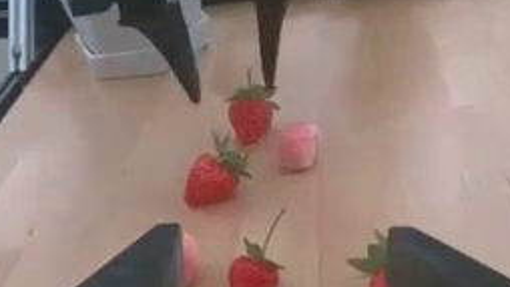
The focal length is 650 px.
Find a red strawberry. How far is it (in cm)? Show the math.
Location: (217, 169)
Opposite edges: (193, 206), (237, 151)
Span in the image = √((237 − 193)² + (206 − 151)²) = 70 px
Physical span ≈ 4.6 cm
Distance = focal length × physical span / span in the image = 650 × 4.6 / 70 = 42.7 cm
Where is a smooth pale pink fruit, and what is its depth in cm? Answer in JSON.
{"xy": [302, 135], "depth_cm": 43.0}
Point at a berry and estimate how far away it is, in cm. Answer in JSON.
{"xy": [253, 269], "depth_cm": 34.6}
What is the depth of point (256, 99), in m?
0.47
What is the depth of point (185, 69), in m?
0.44
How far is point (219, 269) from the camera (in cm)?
37.5
